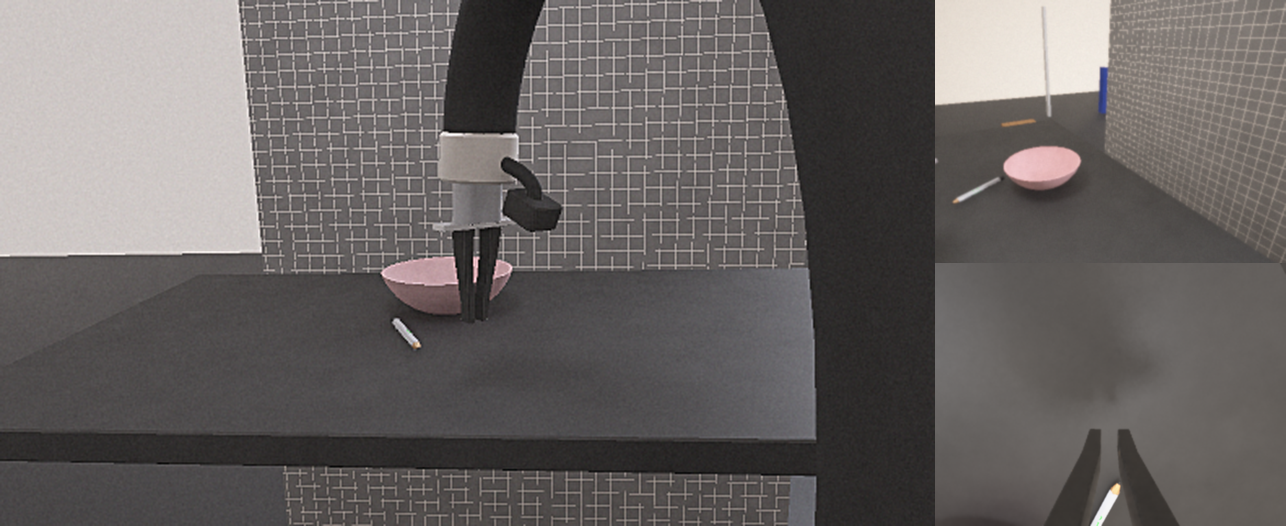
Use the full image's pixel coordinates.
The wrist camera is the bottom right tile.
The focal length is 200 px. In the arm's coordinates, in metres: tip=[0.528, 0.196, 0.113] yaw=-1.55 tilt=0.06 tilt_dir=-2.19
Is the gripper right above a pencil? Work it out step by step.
Pencil: pixel (1106, 505)
Where the gripper would land: (1105, 404)
Offset right in the image ≈ 0.000 m
Offset up in the image ≈ -0.100 m
Image right, in the arm's axes = (cos(yaw), sin(yaw)) = (cos(-1.55), sin(-1.55)) = (0.021, -1.000)
Image up, in the arm's axes = (-sin(yaw), cos(yaw)) = (1.000, 0.021)
Move = offset right · image right + offset up · image up = 0.000 · (0.021, -1.000) + (-0.100) · (1.000, 0.021) = (-0.100, -0.002) m
Target = tip + move = (0.528, 0.196) + (-0.100, -0.002) = (0.428, 0.194) m
Length of the move = √((-0.100)² + (-0.002)²) = 0.100 m
Lined up (within 0.02 m)? 0.100 ≥ 0.02, so no
